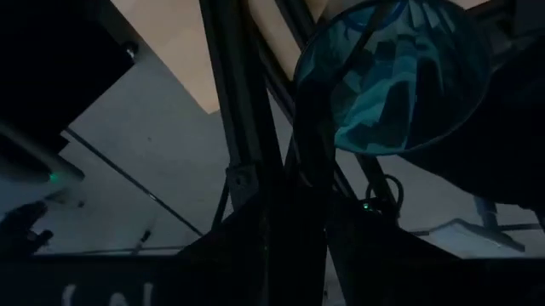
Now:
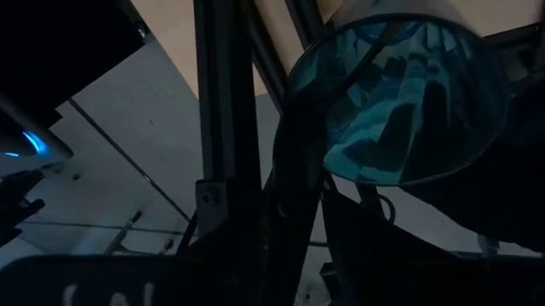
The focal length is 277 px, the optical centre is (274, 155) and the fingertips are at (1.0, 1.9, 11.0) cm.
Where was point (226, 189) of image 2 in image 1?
[256, 170]
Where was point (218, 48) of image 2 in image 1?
[231, 50]
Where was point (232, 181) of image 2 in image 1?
[257, 163]
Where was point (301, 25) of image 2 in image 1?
[295, 26]
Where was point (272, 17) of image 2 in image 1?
[263, 21]
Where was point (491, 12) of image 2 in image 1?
out of view
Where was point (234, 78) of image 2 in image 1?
[249, 76]
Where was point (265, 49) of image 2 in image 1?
[264, 54]
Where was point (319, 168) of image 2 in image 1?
[332, 146]
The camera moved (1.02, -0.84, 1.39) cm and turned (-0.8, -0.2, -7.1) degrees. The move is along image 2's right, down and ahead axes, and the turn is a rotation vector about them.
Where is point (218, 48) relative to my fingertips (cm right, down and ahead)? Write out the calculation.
Match in image 1: (231, 50)
Lens distortion: small
With the camera's turn undone = (231, 50) rotated by (0.8, 0.2, 7.1) degrees = (245, 41)
Parallax in x = 245 - 218 = 27 px
Pixels from centre = 245 - 274 = -29 px
Depth = (focal length * move right - pixels from centre * move ahead) / parallax = (277 * 1.02 - (-29) * 1.39) / 27 = (282.54 - (-40.31)) / 27 = 322.85 / 27 = 12.0 cm
Right of the camera = (x - centre x) * depth / focal length = (218 - 274) * 12.0 / 277 = -2.4 cm
Down from the camera = (y - centre y) * depth / focal length = (48 - 155) * 12.0 / 277 = -4.6 cm
Offset = (right, down, depth) - fingertips = (-2.4, -4.6, 12.0) - (1.0, 1.9, 11.0) = (-3.4, -6.5, 1.0) cm
Would the fingertips close on that exact spot? no
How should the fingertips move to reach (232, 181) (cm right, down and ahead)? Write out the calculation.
Match in image 1: (257, 163)
Lens distortion: small
With the camera's turn undone = (257, 163) rotated by (0.8, 0.2, 7.1) degrees = (257, 157)
Parallax in x = 257 - 232 = 25 px
Pixels from centre = 257 - 274 = -17 px
Depth = (focal length * move right - pixels from centre * move ahead) / parallax = (277 * 1.02 - (-17) * 1.39) / 25 = (282.54 - (-23.63)) / 25 = 306.17 / 25 = 12.2 cm
Right of the camera = (x - centre x) * depth / focal length = (232 - 274) * 12.2 / 277 = -1.8 cm
Down from the camera = (y - centre y) * depth / focal length = (181 - 155) * 12.2 / 277 = 1.1 cm
Offset = (right, down, depth) - fingertips = (-1.8, 1.1, 12.2) - (1.0, 1.9, 11.0) = (-2.8, -0.8, 1.2) cm
Would the fingertips close on that exact spot? no
